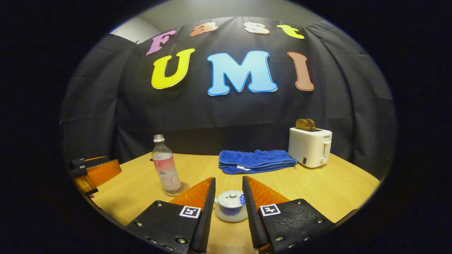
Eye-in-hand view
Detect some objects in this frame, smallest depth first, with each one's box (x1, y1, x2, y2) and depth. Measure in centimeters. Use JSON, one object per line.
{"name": "clear plastic bottle", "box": [151, 134, 182, 193], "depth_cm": 24.0}
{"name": "white toaster", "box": [288, 127, 332, 168], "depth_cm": 33.2}
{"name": "blue towel", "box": [219, 150, 297, 174], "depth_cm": 44.6}
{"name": "colorful letter cutout", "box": [287, 52, 314, 91], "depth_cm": 52.3}
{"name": "colorful letter cutout", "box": [207, 50, 278, 96], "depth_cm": 53.9}
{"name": "colorful letter cutout", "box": [151, 48, 195, 89], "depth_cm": 57.2}

